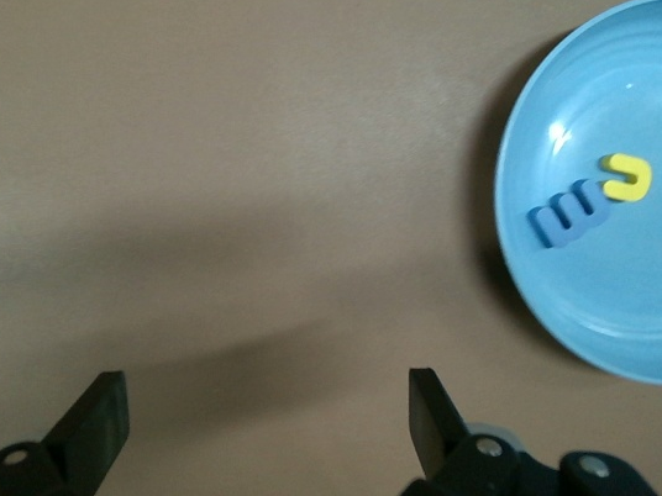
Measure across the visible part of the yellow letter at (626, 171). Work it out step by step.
Physical size ≈ 2.4 cm
Edge pixels: (626, 154), (626, 201)
Size in pixels = 201 − 154 = 47 px
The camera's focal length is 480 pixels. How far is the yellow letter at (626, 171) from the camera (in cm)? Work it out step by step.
Depth = focal length × physical size / size in pixels = 480 × 2.4 / 47 = 24.5 cm
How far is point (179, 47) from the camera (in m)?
0.244
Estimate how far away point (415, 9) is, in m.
0.251
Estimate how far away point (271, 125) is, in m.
0.248
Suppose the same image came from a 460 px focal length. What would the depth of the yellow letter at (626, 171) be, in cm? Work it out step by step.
Depth = focal length × physical size / size in pixels = 460 × 2.4 / 47 = 23.5 cm
